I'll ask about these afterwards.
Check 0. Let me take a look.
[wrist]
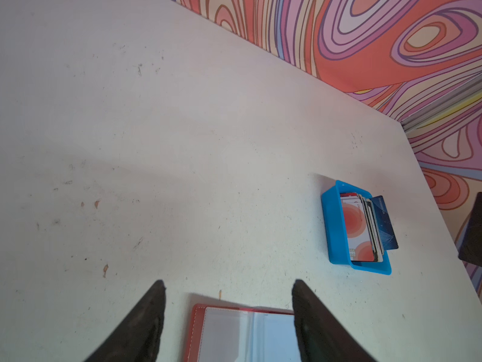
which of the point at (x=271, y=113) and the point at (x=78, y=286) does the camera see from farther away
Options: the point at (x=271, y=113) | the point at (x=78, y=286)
the point at (x=271, y=113)
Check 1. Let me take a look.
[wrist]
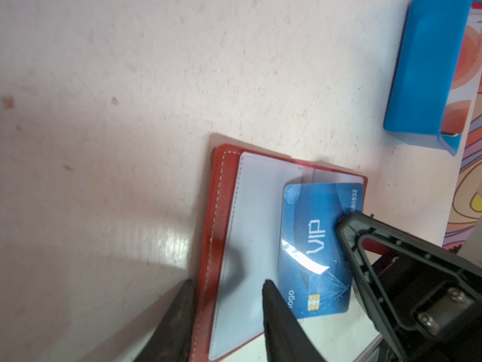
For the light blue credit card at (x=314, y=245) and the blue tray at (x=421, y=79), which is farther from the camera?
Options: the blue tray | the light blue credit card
the blue tray
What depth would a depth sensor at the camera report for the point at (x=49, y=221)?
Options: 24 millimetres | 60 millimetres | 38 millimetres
60 millimetres
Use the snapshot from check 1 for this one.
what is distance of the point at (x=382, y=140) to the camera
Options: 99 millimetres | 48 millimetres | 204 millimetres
204 millimetres
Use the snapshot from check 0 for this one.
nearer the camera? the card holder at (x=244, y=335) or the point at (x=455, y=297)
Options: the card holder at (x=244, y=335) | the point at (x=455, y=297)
the card holder at (x=244, y=335)
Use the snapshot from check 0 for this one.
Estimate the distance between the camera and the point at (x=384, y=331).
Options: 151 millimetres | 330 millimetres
330 millimetres
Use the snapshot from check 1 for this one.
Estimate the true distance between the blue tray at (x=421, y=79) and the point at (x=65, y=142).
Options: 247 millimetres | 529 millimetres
247 millimetres
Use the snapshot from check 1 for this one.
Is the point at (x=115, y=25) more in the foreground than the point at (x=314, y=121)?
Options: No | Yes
Yes
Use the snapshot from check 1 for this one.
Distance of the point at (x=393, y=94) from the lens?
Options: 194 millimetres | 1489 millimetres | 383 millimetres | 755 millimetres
194 millimetres
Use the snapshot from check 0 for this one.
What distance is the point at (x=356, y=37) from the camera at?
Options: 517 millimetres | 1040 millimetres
517 millimetres
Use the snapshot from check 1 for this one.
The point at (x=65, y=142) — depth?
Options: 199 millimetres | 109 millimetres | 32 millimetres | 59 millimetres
59 millimetres
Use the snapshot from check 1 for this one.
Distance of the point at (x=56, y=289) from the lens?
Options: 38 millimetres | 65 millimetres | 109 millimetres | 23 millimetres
65 millimetres
